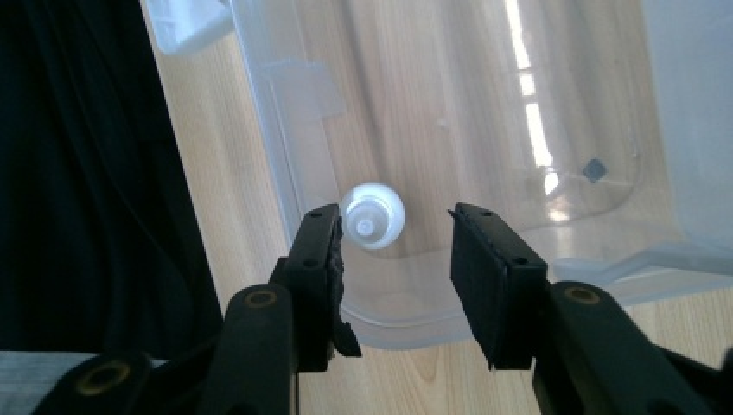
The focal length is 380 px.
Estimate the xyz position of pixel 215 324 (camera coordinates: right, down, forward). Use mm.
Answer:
(-129, 100, 321)

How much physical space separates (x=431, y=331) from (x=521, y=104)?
14.3 centimetres

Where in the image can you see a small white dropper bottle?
[372,215]

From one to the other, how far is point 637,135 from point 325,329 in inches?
8.71

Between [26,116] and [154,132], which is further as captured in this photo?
[154,132]

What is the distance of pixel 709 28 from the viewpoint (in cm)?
20.4

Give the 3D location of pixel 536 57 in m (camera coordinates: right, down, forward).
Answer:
(0.096, -0.084, 0.210)

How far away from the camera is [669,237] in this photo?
217mm

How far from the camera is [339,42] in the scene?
214mm

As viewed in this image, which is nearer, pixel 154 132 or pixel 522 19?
pixel 522 19

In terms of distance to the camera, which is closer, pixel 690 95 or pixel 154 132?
pixel 690 95

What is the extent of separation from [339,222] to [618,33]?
201mm

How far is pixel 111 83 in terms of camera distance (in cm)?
23.3

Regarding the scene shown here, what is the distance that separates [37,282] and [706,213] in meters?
0.389

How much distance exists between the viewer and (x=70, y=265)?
227mm

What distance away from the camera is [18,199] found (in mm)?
202

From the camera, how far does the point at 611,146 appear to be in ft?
0.698

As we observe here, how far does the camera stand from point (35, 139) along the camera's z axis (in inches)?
8.16
